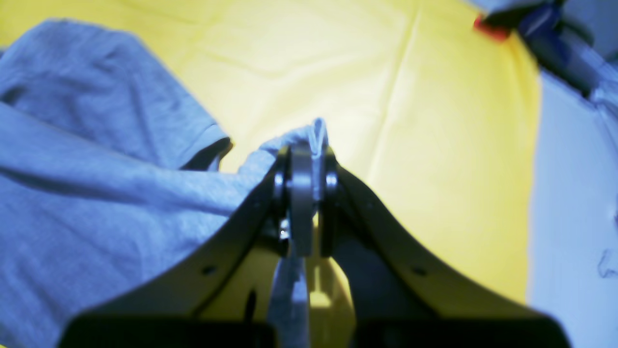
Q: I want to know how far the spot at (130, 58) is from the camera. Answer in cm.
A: 26.7
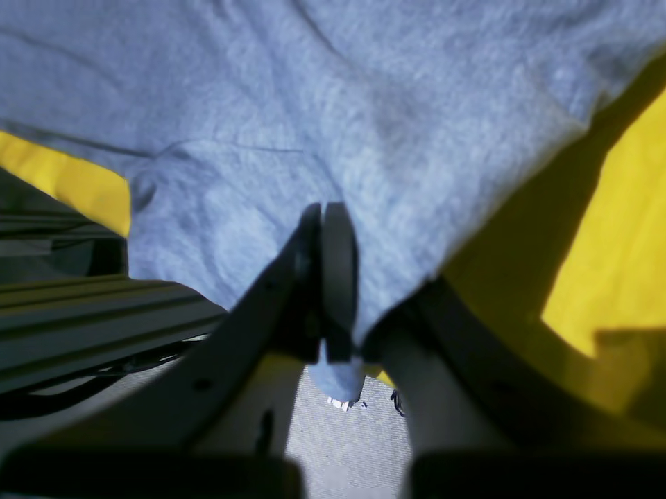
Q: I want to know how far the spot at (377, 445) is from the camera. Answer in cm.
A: 108.8
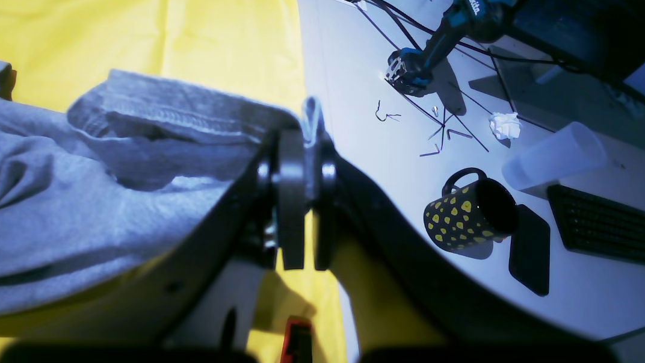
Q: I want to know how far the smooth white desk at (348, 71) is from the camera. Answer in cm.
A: 58.8
